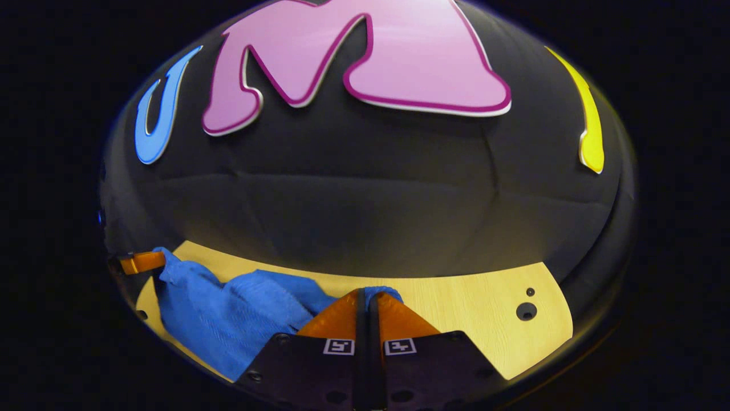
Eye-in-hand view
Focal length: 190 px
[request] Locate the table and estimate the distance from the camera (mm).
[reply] 467,308, 252 millimeters
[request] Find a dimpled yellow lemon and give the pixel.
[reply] I don't see the dimpled yellow lemon anywhere in the frame.
